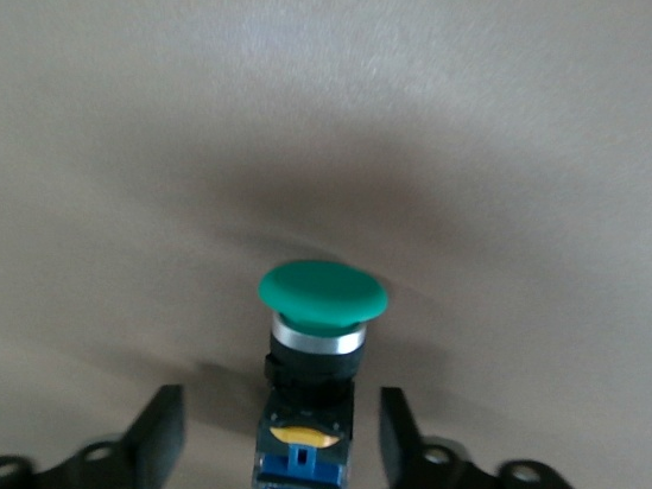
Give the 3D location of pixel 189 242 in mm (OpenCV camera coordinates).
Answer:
(-48, -1, 159)

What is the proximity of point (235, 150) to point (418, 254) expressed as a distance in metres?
0.070

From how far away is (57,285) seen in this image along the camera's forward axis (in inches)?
6.58

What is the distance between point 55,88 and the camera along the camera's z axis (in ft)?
0.487

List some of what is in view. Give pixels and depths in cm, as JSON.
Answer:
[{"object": "green cap", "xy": [322, 290], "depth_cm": 13.8}]

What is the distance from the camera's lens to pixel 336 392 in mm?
140

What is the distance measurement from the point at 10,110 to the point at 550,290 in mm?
192

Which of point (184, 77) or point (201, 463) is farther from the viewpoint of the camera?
point (201, 463)

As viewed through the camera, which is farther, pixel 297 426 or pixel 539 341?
pixel 539 341

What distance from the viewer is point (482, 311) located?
0.517 ft

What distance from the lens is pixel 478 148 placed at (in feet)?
0.473

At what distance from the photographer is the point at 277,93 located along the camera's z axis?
14.4 cm

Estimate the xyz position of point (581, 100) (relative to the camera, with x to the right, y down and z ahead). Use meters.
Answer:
(0.077, -0.043, 0.138)

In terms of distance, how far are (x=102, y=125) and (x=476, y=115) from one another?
12.1 centimetres

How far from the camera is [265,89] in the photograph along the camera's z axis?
5.67 inches

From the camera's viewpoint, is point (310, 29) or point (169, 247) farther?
point (169, 247)

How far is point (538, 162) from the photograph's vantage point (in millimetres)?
144

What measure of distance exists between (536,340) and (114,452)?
0.134m
